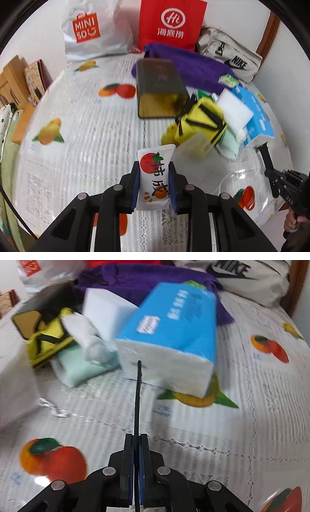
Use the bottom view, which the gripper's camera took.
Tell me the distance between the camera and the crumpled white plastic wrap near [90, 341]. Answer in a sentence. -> From the lens, the crumpled white plastic wrap near [90, 341] is about 6.3 in away.
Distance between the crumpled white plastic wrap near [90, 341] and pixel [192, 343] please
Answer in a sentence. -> From the crumpled white plastic wrap near [90, 341] to pixel [192, 343] it is 4.1 in.
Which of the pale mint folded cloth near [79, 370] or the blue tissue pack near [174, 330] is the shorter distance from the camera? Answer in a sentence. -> Looking at the pale mint folded cloth near [79, 370] and the blue tissue pack near [174, 330], the camera sits closer to the blue tissue pack.
